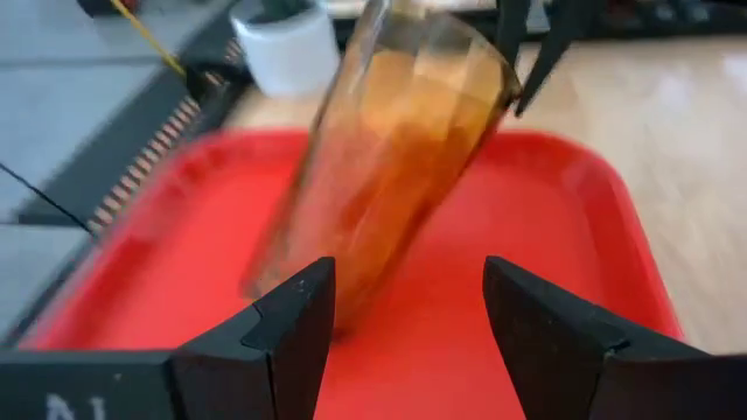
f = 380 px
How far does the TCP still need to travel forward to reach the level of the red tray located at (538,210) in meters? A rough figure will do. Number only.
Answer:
0.16
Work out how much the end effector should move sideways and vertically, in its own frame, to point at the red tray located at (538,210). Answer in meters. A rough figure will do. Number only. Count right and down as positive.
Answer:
[0.10, 0.03]
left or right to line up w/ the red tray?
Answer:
right
